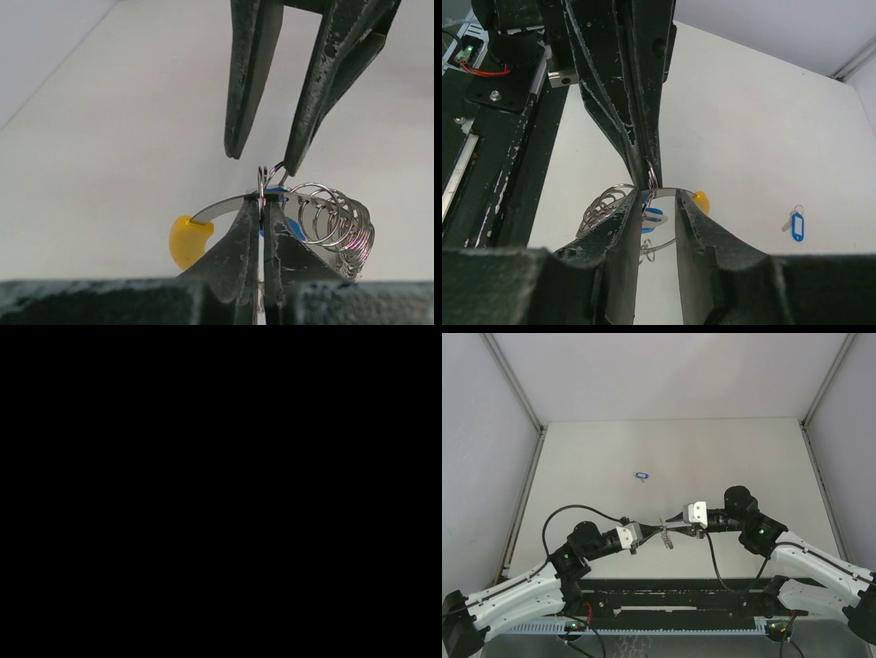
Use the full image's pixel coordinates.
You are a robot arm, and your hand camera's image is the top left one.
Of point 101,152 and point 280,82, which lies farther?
point 101,152

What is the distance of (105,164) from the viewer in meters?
0.554

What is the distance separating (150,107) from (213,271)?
53.6cm

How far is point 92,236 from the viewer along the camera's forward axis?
47.8cm

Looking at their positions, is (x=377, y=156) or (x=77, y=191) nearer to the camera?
(x=377, y=156)

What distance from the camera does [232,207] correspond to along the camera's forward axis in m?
0.156

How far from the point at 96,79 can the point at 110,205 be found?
11.78 inches

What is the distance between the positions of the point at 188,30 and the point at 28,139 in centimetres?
32.1

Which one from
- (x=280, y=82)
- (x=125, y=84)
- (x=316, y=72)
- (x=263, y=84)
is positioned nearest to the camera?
(x=316, y=72)

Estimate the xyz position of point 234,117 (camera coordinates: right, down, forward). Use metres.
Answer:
(0.006, -0.015, 0.136)

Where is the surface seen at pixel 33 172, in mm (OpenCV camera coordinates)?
(-263, 15, 602)

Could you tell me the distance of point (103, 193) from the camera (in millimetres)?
518

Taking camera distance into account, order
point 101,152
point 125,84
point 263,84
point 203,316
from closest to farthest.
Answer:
1. point 203,316
2. point 263,84
3. point 101,152
4. point 125,84

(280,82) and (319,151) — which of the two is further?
(280,82)

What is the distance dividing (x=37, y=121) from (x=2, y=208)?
17.2 cm

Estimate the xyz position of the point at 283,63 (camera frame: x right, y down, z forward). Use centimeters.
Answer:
(9.7, -14.1, 55.3)

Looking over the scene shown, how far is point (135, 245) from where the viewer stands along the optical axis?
1.458ft

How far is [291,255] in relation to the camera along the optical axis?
0.298ft

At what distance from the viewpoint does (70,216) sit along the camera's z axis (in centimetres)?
51.3

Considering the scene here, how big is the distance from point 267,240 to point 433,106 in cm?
38.9

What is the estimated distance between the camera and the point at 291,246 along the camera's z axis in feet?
0.320

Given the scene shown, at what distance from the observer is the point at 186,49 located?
668mm

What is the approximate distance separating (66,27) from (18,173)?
331mm
